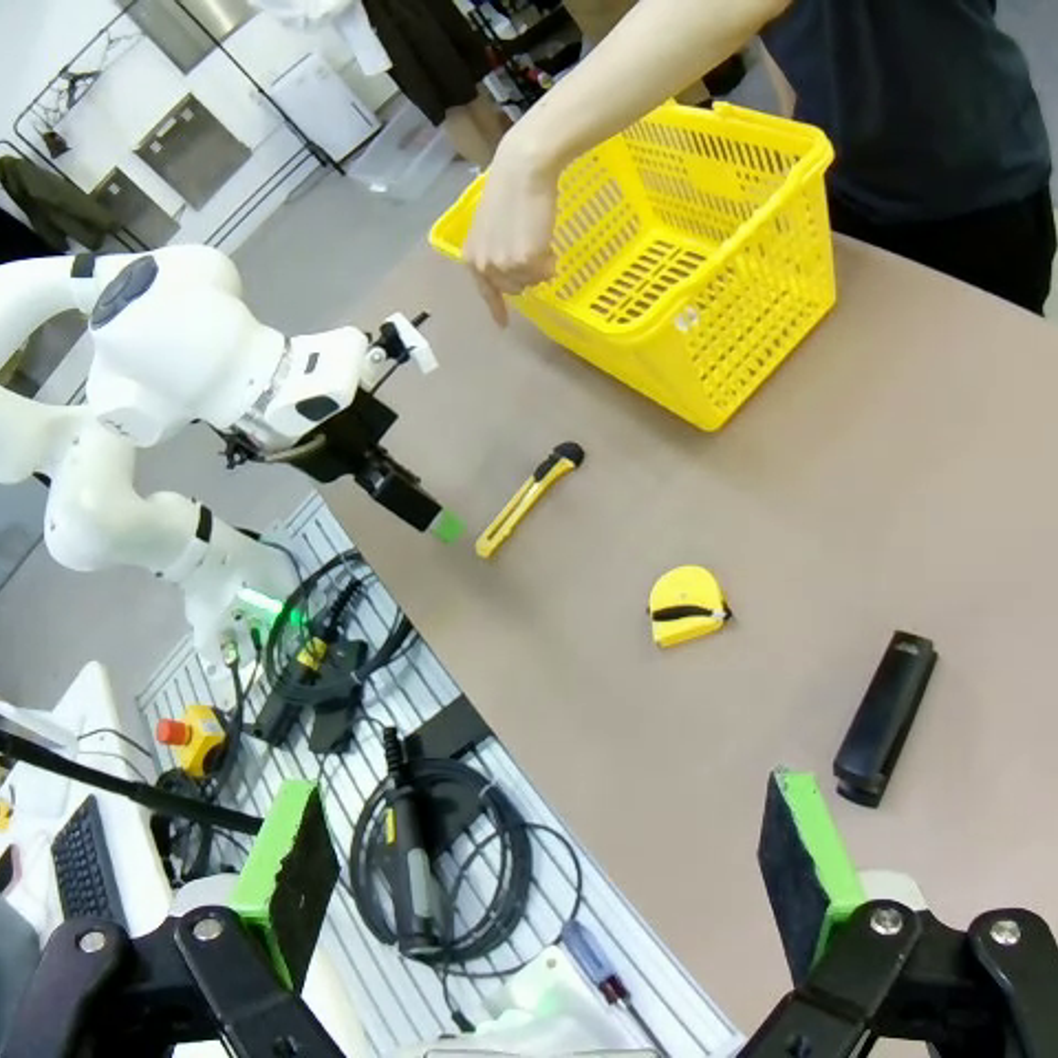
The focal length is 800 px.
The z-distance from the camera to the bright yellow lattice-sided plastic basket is 59.4 cm.
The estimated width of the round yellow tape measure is 6.4 cm.
